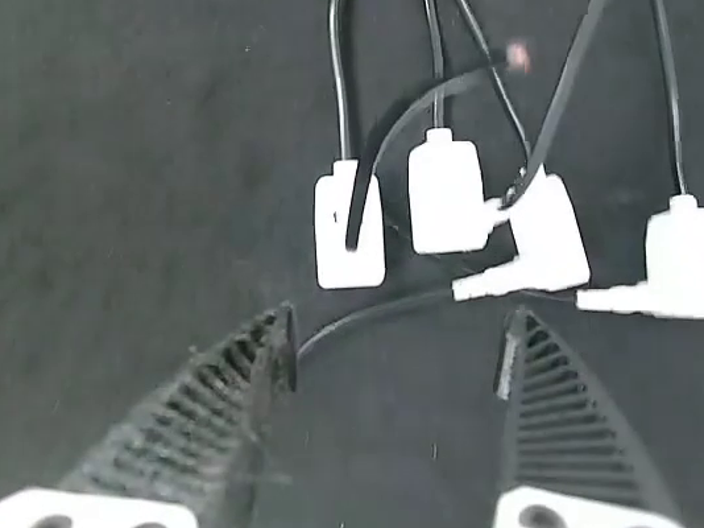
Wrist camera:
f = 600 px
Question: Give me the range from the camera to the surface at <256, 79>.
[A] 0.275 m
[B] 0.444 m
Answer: [A] 0.275 m

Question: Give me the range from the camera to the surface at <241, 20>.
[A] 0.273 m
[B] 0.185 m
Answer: [A] 0.273 m

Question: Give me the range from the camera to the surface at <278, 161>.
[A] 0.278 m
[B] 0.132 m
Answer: [A] 0.278 m

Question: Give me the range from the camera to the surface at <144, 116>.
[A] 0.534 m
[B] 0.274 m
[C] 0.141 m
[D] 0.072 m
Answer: [B] 0.274 m

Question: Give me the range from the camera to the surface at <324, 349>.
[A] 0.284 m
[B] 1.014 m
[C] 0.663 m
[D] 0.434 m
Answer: [A] 0.284 m

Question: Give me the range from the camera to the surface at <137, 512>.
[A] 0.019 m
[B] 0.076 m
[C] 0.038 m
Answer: [B] 0.076 m

